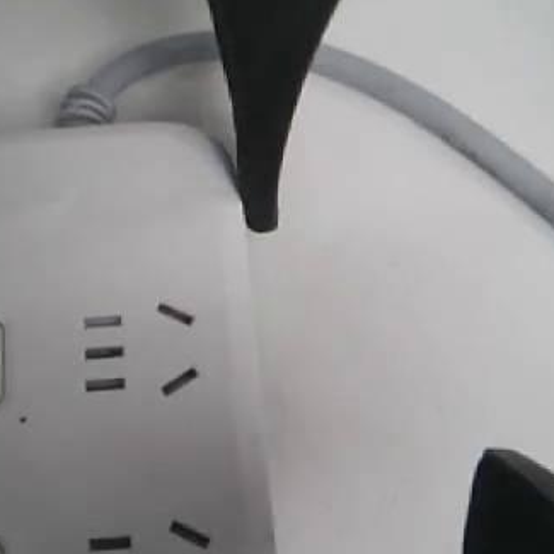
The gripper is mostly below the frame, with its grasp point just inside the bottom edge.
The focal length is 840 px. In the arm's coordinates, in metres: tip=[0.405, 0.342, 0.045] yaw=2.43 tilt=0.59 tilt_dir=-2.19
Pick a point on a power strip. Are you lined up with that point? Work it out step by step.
Power strip: pixel (94, 455)
Spot straight below the gripper: (209, 543)
Gap right in the image ≈ -0.021 m
Gap up in the image ≈ 0.015 m
Image right, in the arm's axes = (cos(yaw), sin(yaw)) = (cos(2.43), sin(2.43)) = (-0.757, 0.653)
Image up, in the arm's axes = (-sin(yaw), cos(yaw)) = (-0.653, -0.757)
Move = gap right * image right + gap up * image up = -0.021 * (-0.757, 0.653) + 0.015 * (-0.653, -0.757) = (0.006, -0.025) m
Goal = tip + move = (0.405, 0.342) + (0.006, -0.025) = (0.411, 0.317) m
Distance to move = sqrt(0.006^2 + (-0.025)^2) = 0.026 m
Lined up (within 0.02 m)? 0.026 >= 0.02, so no
